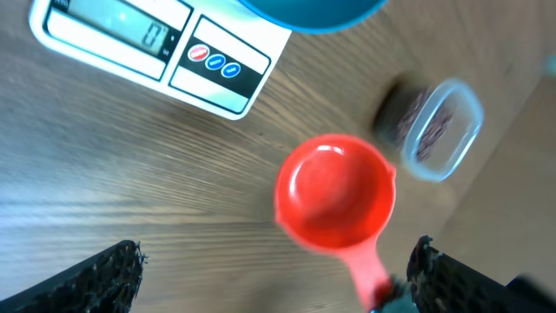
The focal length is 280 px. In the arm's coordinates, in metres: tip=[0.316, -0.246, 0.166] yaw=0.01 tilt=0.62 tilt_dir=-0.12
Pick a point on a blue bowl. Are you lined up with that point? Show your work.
Blue bowl: at (315, 16)
Spot straight below the gripper: (149, 106)
Gap right in the picture ≈ 0.086 m
Gap up in the picture ≈ 0.064 m
Picture right, in the arm's axes = (cos(yaw), sin(yaw)) = (cos(0.01), sin(0.01)) = (1.000, 0.010)
Picture up, in the arm's axes = (-sin(yaw), cos(yaw)) = (-0.010, 1.000)
Move = gap right × picture right + gap up × picture up = 0.086 × (1.000, 0.010) + 0.064 × (-0.010, 1.000) = (0.085, 0.065) m
Target = tip + move = (0.316, -0.246) + (0.085, 0.065) = (0.401, -0.181) m
Distance to move = √(0.085² + 0.065²) = 0.107 m
Lined up (within 0.02 m)? 0.107 ≥ 0.02, so no
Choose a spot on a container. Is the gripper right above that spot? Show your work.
Container: at (429, 117)
Spot straight below the gripper: (149, 106)
Gap right in the picture ≈ 0.273 m
Gap up in the picture ≈ -0.045 m
Picture right, in the arm's axes = (cos(yaw), sin(yaw)) = (cos(0.01), sin(0.01)) = (1.000, 0.010)
Picture up, in the arm's axes = (-sin(yaw), cos(yaw)) = (-0.010, 1.000)
Move = gap right × picture right + gap up × picture up = 0.273 × (1.000, 0.010) + (-0.045) × (-0.010, 1.000) = (0.273, -0.042) m
Target = tip + move = (0.316, -0.246) + (0.273, -0.042) = (0.589, -0.288) m
Distance to move = √(0.273² + (-0.042)²) = 0.276 m
Lined up (within 0.02 m)? 0.276 ≥ 0.02, so no
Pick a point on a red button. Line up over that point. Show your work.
Red button: at (200, 51)
Spot straight below the gripper: (149, 106)
Gap right in the picture ≈ 0.039 m
Gap up in the picture ≈ 0.039 m
Picture right, in the arm's axes = (cos(yaw), sin(yaw)) = (cos(0.01), sin(0.01)) = (1.000, 0.010)
Picture up, in the arm's axes = (-sin(yaw), cos(yaw)) = (-0.010, 1.000)
Move = gap right × picture right + gap up × picture up = 0.039 × (1.000, 0.010) + 0.039 × (-0.010, 1.000) = (0.039, 0.039) m
Target = tip + move = (0.316, -0.246) + (0.039, 0.039) = (0.355, -0.207) m
Distance to move = √(0.039² + 0.039²) = 0.055 m
Lined up before moving (within 0.02 m)? 0.055 ≥ 0.02, so no
